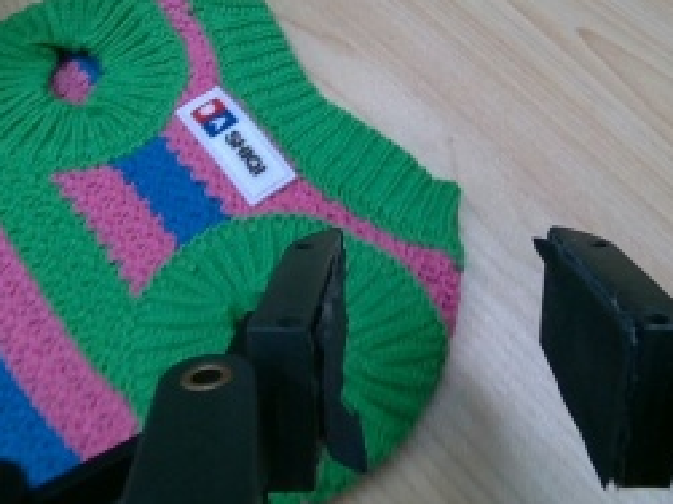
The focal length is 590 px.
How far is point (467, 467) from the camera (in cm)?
12.8
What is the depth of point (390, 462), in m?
0.128
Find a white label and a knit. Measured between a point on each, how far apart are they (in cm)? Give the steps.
White label: at (231, 140), depth: about 15.5 cm
Knit: at (54, 245), depth: about 14.2 cm
Difference in the image plane: about 4.8 cm
Depth difference = 15.5 - 14.2 = 1.3 cm
Total distance = sqrt(difference in the image plane^2 + depth difference^2) = sqrt(4.8^2 + 1.3^2) = 5.0 cm
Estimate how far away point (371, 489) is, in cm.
12.5
